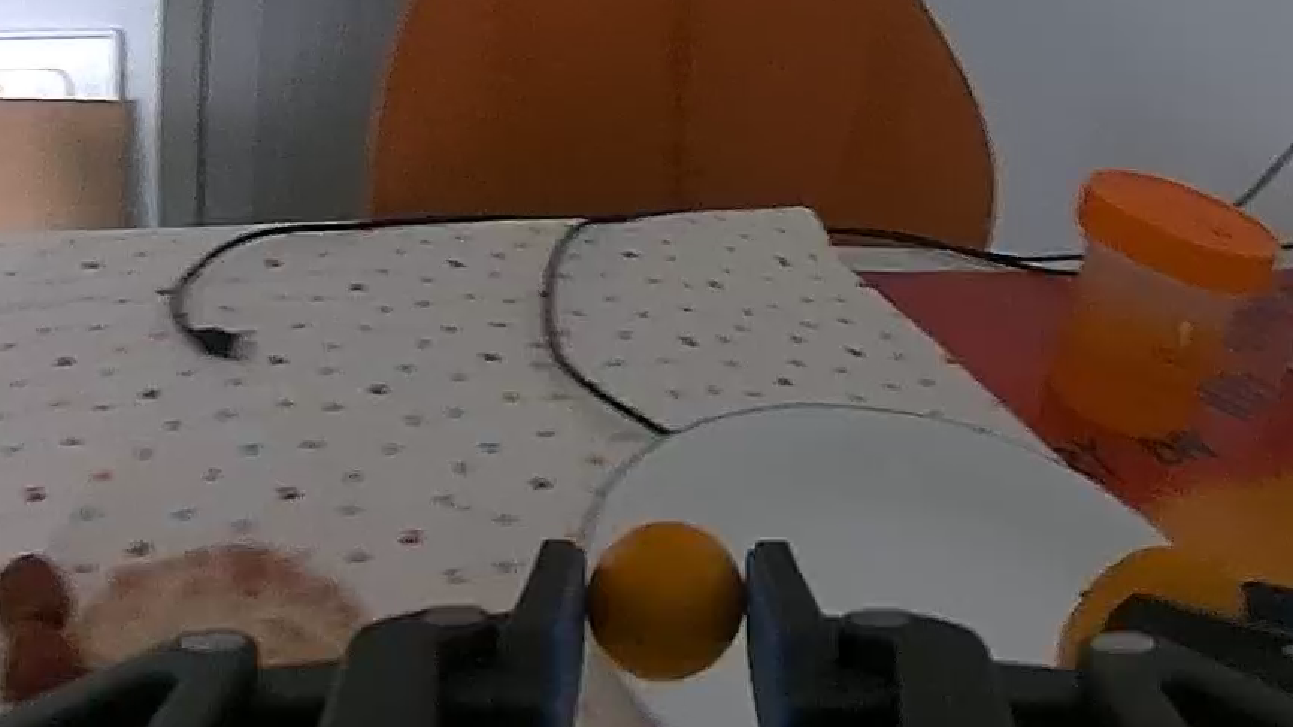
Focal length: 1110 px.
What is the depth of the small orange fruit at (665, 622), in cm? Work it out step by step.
Actual size ~ 2.1 cm
Edges: (665, 523), (665, 681)
Size in pixels = 681 - 523 = 158 px
Distance = focal length * actual size / size in pixels = 1110 * 2.1 / 158 = 14.8 cm
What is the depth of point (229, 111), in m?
1.62
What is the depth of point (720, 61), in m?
0.82
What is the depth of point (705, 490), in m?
0.36
